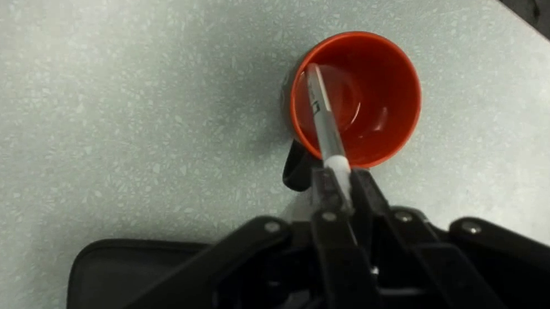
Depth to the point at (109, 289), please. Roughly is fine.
28 cm
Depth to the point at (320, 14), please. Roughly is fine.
33 cm
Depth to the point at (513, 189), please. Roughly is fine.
38 cm
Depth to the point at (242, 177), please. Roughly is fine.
34 cm
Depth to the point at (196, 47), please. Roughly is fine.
32 cm
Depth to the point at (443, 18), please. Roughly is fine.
35 cm
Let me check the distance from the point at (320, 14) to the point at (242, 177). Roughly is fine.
15 cm
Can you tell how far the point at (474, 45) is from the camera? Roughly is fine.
36 cm
